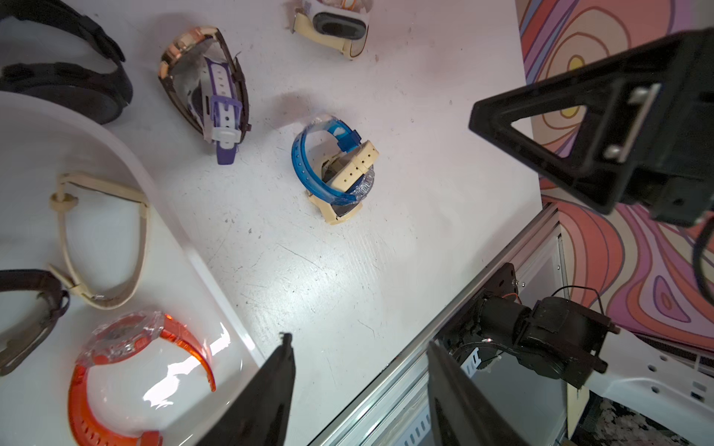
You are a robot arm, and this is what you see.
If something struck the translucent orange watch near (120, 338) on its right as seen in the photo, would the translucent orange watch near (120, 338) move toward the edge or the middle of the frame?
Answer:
The edge
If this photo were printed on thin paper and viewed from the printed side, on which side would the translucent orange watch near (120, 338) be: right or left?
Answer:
Left
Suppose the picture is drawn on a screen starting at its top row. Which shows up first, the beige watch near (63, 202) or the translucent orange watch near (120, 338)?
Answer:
The beige watch
